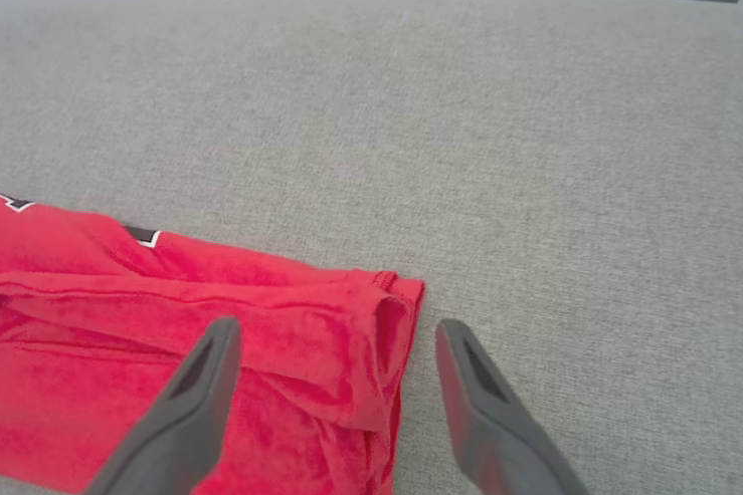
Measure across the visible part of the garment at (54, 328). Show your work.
True size ≈ 13.0 cm
Opposite edges: (18, 479), (83, 211)
Apparent size = √((83 - 18)² + (479 - 211)²) = 276 px
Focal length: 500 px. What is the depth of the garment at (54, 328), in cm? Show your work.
Distance from the camera = focal length · true size / apparent size = 500 · 13.0 / 276 = 23.6 cm
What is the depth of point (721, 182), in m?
0.243
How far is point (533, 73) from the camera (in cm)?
29.9
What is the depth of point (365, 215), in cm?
25.6
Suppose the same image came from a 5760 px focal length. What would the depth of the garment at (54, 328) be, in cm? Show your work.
Distance from the camera = focal length · true size / apparent size = 5760 · 13.0 / 276 = 271.3 cm
